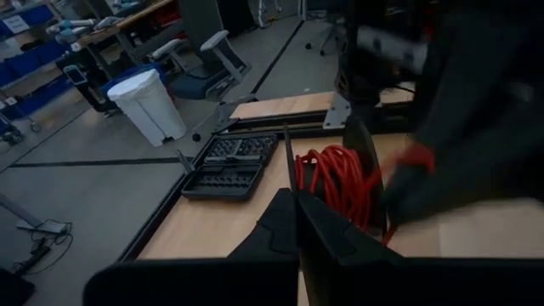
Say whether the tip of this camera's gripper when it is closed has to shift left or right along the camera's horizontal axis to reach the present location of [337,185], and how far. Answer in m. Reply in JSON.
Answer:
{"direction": "right", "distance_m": 0.019}

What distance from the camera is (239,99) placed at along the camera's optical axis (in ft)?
8.673

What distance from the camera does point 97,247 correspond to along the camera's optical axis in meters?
1.781

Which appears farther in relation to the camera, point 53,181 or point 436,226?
point 53,181

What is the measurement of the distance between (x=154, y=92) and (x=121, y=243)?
3.993 ft

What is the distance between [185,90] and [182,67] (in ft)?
1.729

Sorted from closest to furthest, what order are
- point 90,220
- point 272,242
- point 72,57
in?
1. point 272,242
2. point 90,220
3. point 72,57

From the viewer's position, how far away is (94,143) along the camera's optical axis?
321.7 centimetres

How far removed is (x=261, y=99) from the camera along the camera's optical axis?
258.2 centimetres

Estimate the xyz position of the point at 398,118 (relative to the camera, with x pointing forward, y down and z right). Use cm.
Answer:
(50.2, -6.7, 22.8)

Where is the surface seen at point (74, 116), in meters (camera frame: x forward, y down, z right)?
(4.265, -0.616, -3.123)

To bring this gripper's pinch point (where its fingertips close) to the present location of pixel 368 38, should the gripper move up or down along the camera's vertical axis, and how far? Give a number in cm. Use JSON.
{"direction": "up", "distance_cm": 9.3}

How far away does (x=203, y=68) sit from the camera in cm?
218.5

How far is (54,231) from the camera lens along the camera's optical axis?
201.8cm

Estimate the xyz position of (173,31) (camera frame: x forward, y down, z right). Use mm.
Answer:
(3024, -1376, -1106)

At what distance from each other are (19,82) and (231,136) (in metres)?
5.406

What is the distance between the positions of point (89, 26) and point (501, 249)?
4.005m

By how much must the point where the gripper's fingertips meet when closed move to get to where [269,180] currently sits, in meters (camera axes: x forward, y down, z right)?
(0.415, 0.029, -0.019)

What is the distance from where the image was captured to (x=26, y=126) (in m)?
4.431

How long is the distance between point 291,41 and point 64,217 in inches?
121.88

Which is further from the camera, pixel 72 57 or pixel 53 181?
pixel 72 57

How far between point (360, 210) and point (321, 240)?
0.061m

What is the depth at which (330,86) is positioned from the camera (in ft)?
7.659

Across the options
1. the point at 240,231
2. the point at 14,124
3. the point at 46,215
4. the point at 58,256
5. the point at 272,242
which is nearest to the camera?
the point at 272,242

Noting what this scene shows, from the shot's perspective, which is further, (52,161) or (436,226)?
(52,161)

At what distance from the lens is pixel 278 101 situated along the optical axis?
2.453 feet

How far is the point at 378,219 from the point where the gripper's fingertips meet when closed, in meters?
0.042
